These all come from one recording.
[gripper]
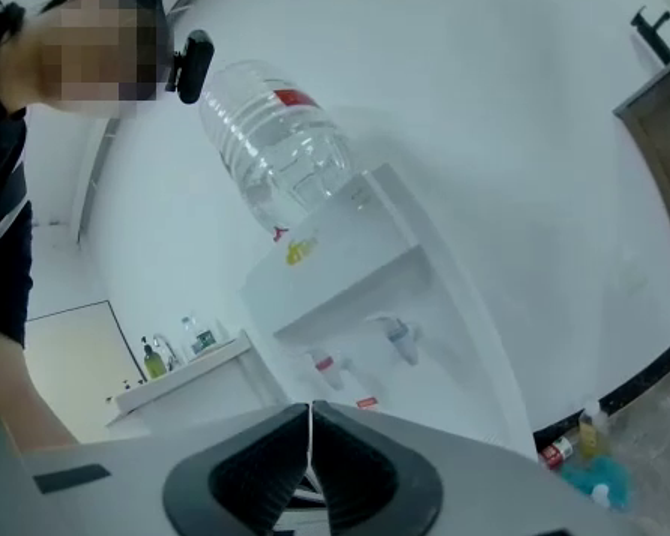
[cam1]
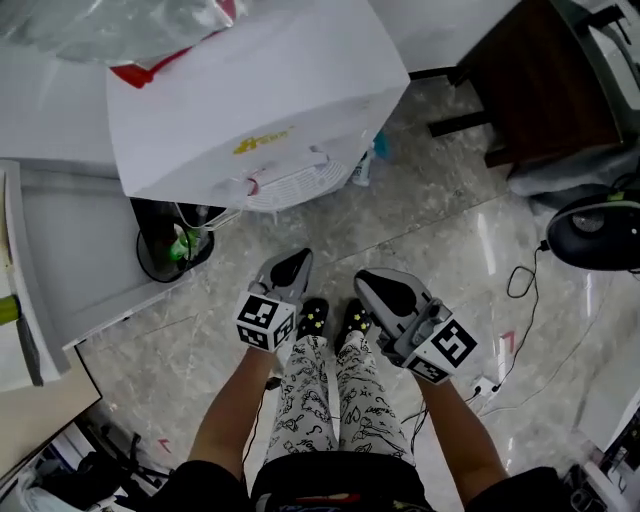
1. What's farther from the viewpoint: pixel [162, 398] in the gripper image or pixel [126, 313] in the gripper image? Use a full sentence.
Of pixel [162, 398] in the gripper image and pixel [126, 313] in the gripper image, the one with the larger depth is pixel [126, 313] in the gripper image.
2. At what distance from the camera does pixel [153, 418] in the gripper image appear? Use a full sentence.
The z-distance from the camera to pixel [153, 418] in the gripper image is 43.6 centimetres.
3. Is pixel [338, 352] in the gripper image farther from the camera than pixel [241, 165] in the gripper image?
no
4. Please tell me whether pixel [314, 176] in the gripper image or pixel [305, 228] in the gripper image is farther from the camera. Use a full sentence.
In terms of distance to the camera, between pixel [314, 176] in the gripper image and pixel [305, 228] in the gripper image the larger belongs to pixel [314, 176] in the gripper image.
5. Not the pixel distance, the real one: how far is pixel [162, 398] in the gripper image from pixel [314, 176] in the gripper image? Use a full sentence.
Measured in 3D, the distance from pixel [162, 398] in the gripper image to pixel [314, 176] in the gripper image is 71.4 centimetres.
